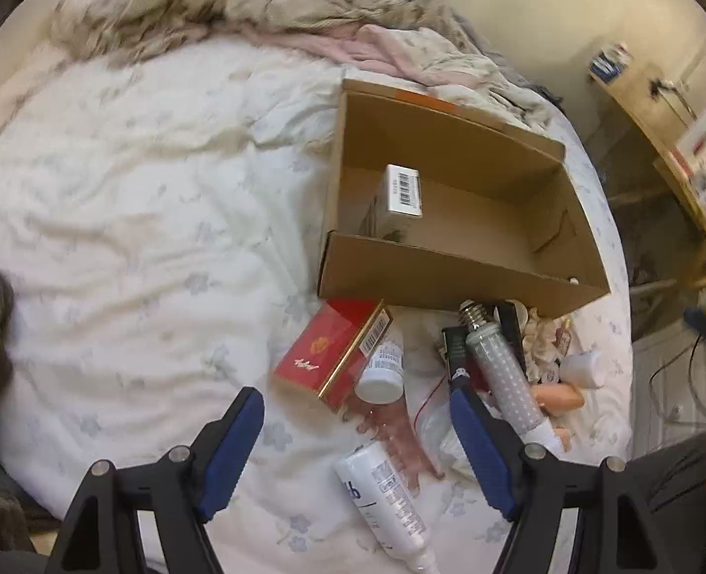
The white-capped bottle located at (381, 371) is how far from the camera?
20.2cm
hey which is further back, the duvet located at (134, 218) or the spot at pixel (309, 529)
the duvet located at (134, 218)
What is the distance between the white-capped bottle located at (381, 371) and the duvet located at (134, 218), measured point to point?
27.0cm
